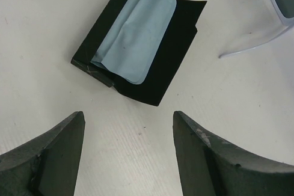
The axial distance from the jaws to the light blue cloth at (136, 32) is 5.9 inches.
The left/right gap between the gripper fingers and the light blue cloth at (136, 32) measures 0.4 inches to the right.
